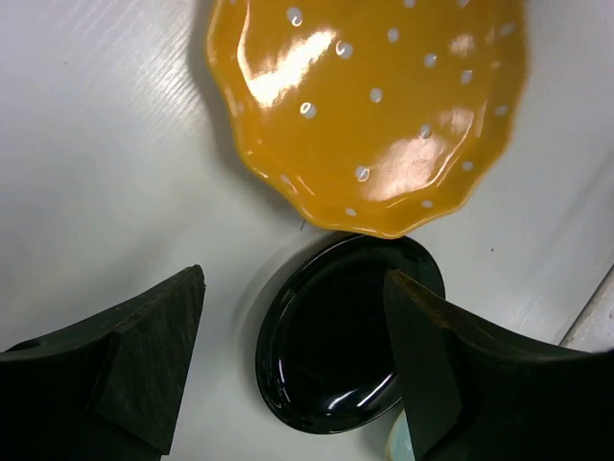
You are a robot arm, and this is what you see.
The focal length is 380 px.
Query: Give me the range from the camera to the small glossy black plate. [m]
Result: 0.252
Query: camera to point (488, 148) distance pls
[m]
Result: 0.240
Query: Which has more distance from the camera: point (358, 84) or point (158, 374)?
Result: point (358, 84)
